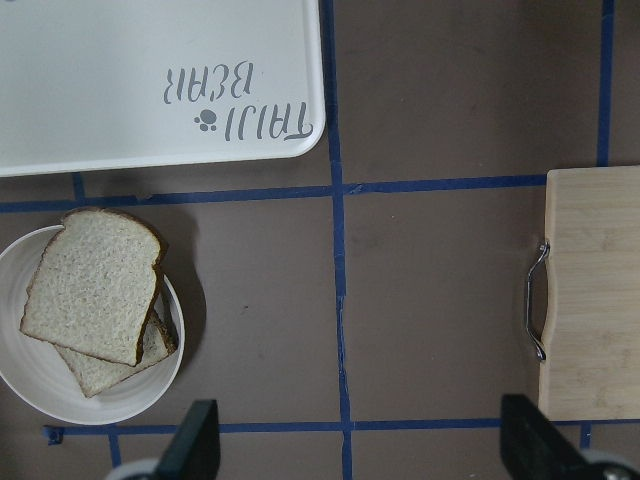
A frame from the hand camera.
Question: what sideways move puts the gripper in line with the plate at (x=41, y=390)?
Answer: 29.5 cm to the left.

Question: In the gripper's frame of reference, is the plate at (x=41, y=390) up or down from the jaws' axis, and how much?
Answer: 12.1 cm down.

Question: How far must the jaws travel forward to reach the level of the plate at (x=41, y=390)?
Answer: Approx. 29.5 cm.

